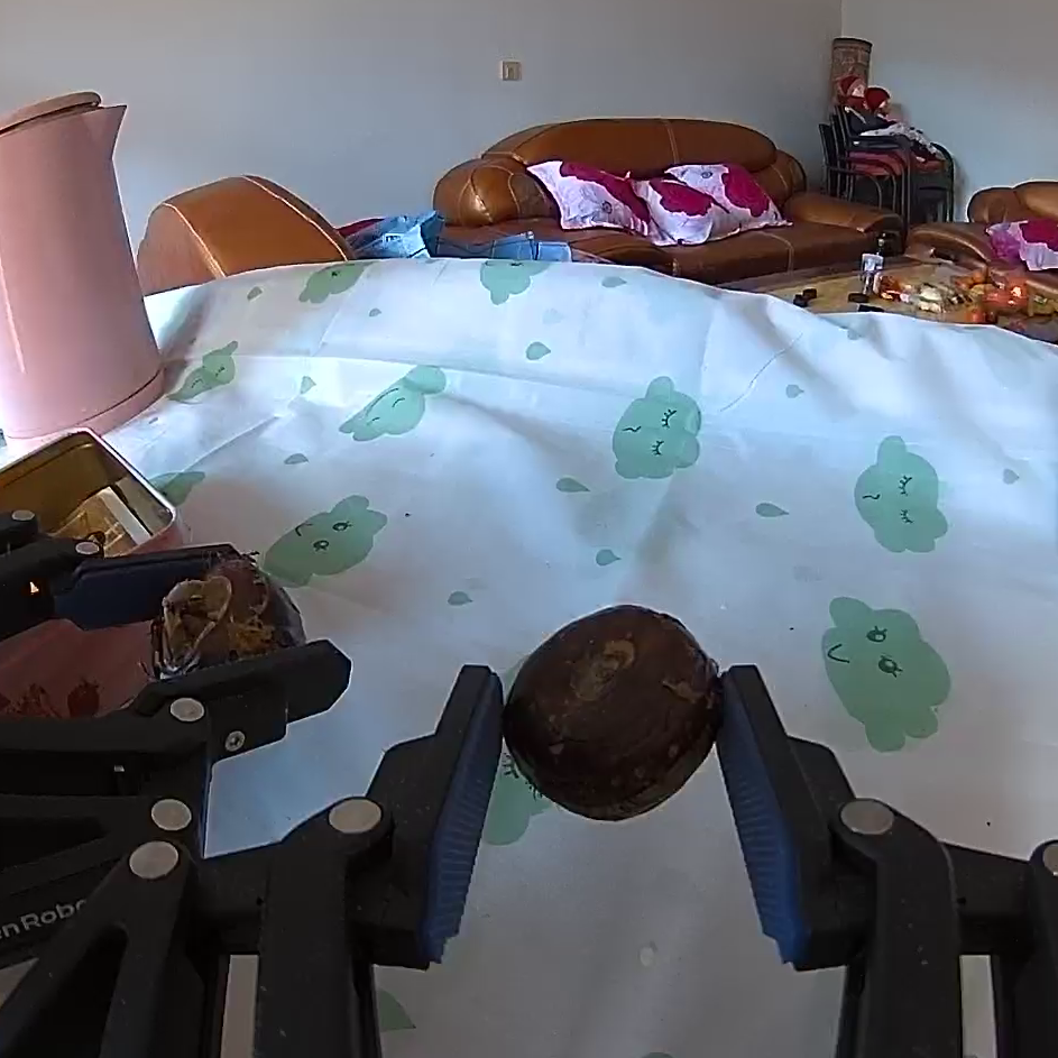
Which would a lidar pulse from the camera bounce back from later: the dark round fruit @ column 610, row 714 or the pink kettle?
The pink kettle
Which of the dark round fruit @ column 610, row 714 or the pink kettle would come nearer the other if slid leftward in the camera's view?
The dark round fruit
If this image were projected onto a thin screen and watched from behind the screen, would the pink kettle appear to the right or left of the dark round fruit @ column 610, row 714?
Right
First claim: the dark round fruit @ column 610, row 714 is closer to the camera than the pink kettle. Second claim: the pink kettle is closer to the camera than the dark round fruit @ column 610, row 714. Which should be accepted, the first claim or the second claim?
The first claim
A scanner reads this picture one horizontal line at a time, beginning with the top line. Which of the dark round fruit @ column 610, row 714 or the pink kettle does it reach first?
The pink kettle
